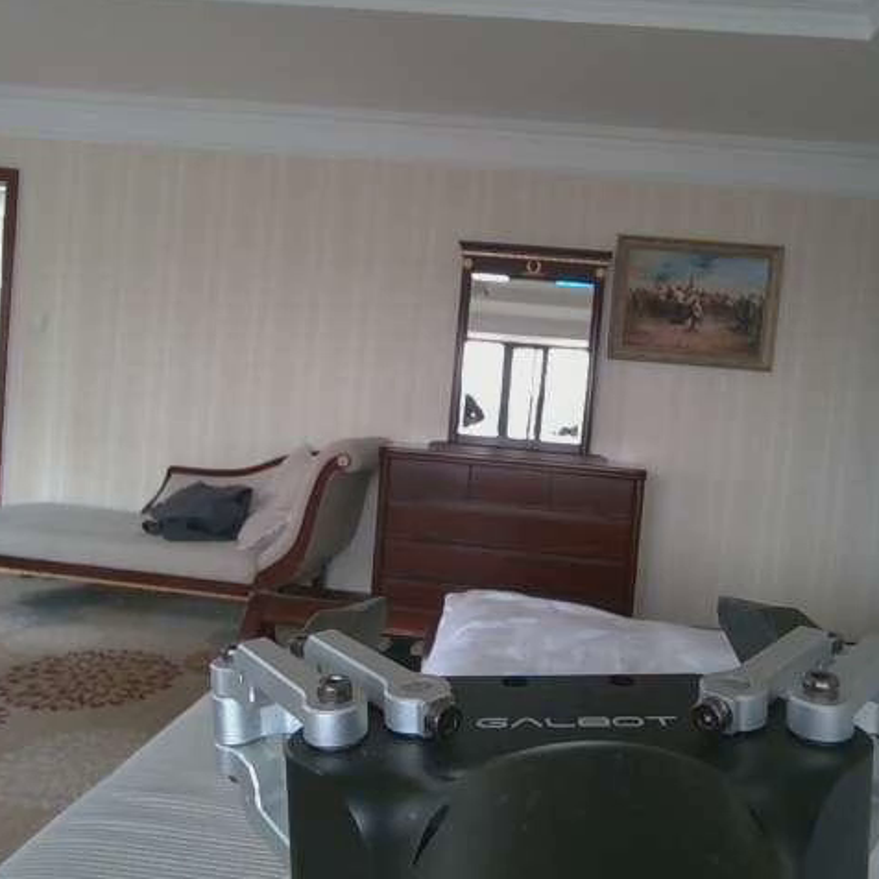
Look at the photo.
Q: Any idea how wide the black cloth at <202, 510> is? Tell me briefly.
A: 0.26 meters
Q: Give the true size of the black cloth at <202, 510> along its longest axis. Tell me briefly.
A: around 0.42 meters
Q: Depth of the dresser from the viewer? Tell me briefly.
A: Somewhere near 3.16 meters.
